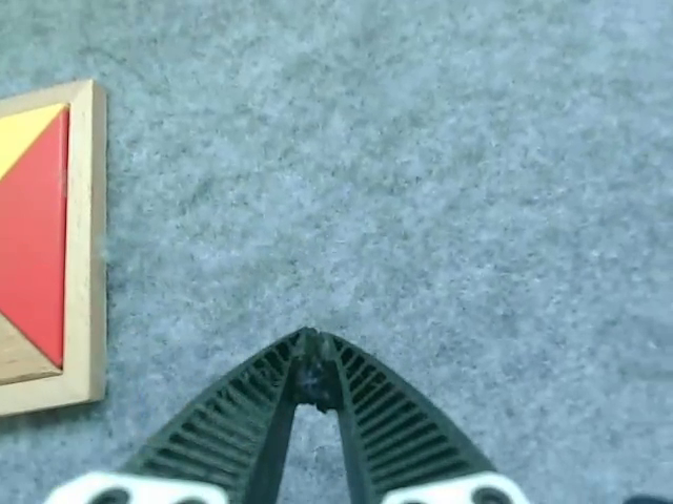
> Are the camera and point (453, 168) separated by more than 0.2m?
no
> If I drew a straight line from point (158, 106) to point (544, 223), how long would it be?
about 0.146m
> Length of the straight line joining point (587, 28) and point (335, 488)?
about 0.169m
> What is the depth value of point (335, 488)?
about 0.135m
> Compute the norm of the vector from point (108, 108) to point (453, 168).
about 0.135m
